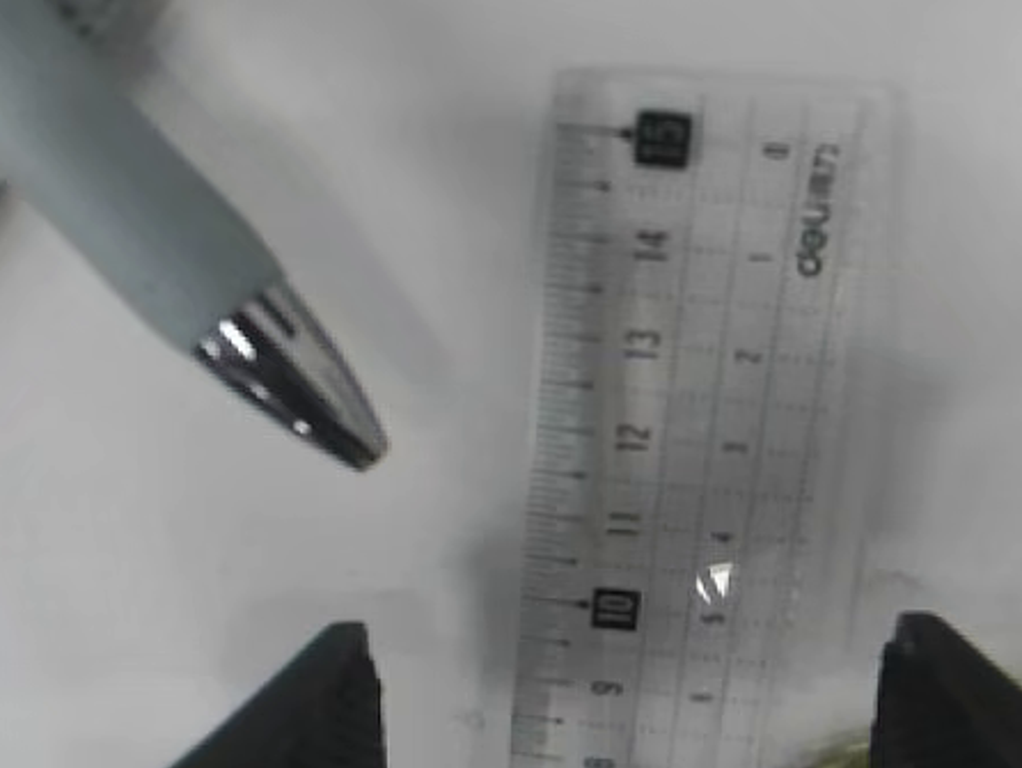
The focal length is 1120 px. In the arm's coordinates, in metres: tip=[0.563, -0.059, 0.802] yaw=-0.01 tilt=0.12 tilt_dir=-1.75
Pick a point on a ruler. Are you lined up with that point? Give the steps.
Ruler: at (688, 530)
Spot straight below the gripper: (623, 608)
Error right in the picture ≈ 0.007 m
Error up in the picture ≈ 0.010 m
Picture right, in the arm's axes = (cos(yaw), sin(yaw)) = (cos(-0.01), sin(-0.01)) = (1.000, -0.010)
Picture up, in the arm's axes = (-sin(yaw), cos(yaw)) = (0.010, 1.000)
Move = error right × picture right + error up × picture up = 0.007 × (1.000, -0.010) + 0.010 × (0.010, 1.000) = (0.007, 0.010) m
Target = tip + move = (0.563, -0.059) + (0.007, 0.010) = (0.570, -0.049) m
Length of the move = √(0.007² + 0.010²) = 0.012 m
Lined up (within 0.02 m)? 0.012 < 0.02, so yes
